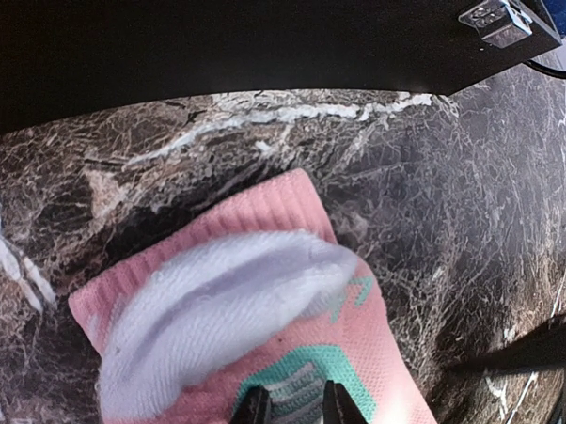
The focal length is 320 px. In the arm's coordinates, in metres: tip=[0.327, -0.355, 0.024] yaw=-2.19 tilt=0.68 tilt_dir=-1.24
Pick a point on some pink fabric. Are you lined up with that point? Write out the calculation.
Pink fabric: at (285, 202)
Spot straight below the gripper: (296, 395)
Gap right in the image: about -0.002 m
Gap up in the image: about 0.060 m
Image right, in the arm's axes = (cos(yaw), sin(yaw)) = (cos(-2.19), sin(-2.19)) = (-0.580, -0.814)
Image up, in the arm's axes = (-sin(yaw), cos(yaw)) = (0.814, -0.580)
Move = gap right * image right + gap up * image up = -0.002 * (-0.580, -0.814) + 0.060 * (0.814, -0.580) = (0.050, -0.033) m
Target = tip + move = (0.327, -0.355) + (0.050, -0.033) = (0.377, -0.388) m
Length of the move = sqrt(0.050^2 + (-0.033)^2) = 0.060 m
Lined up (within 0.02 m)? 0.060 >= 0.02, so no
